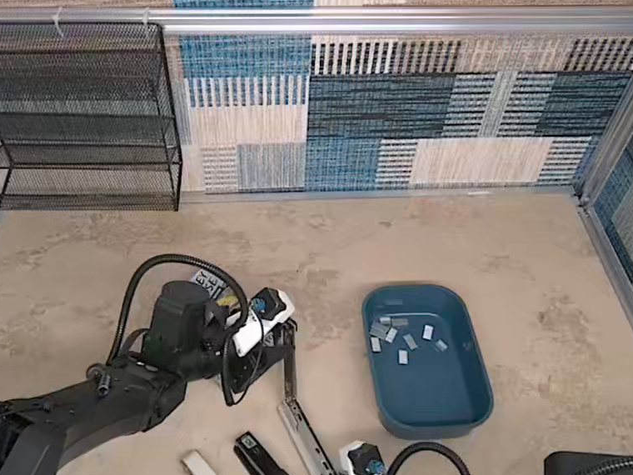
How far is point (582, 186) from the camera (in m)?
1.25
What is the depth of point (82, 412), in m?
0.56
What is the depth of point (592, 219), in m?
1.25
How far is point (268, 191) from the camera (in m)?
1.27
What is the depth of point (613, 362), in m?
1.01
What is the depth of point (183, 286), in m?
0.75
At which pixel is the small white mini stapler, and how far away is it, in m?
(197, 467), 0.863 m
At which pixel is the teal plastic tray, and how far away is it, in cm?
(431, 367), 97.9 cm
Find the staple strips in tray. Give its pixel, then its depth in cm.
(386, 327), 103.0 cm
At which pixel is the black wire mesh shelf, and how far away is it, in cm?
(51, 116), 112.6 cm
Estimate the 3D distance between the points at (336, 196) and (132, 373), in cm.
71.3
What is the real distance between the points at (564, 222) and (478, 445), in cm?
52.1
